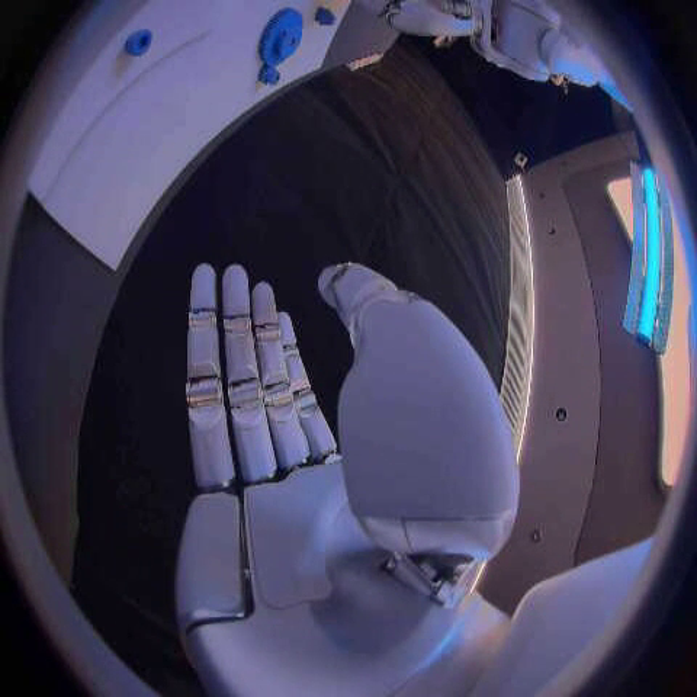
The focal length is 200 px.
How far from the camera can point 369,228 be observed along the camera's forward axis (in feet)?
2.32

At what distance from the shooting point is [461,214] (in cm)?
97.3

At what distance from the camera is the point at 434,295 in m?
0.83

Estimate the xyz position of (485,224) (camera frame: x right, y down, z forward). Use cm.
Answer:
(104.9, -73.5, 110.6)

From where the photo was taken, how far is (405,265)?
775mm

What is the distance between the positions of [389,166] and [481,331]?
880 millimetres

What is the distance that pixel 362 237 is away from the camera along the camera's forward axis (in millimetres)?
693

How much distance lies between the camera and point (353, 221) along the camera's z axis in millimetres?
678

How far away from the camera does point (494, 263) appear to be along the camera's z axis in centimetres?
111.4

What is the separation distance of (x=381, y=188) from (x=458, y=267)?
0.54 meters

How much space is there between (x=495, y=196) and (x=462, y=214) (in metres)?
0.84

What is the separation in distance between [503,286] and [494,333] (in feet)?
1.24

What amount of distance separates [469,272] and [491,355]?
44.3 cm

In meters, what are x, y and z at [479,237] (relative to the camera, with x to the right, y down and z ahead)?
(0.919, -0.601, 1.049)

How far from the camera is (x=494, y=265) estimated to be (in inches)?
43.85

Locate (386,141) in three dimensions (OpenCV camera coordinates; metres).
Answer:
(0.219, -0.836, 0.761)

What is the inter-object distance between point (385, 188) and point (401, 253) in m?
0.26

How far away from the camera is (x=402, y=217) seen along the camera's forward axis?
2.557 ft
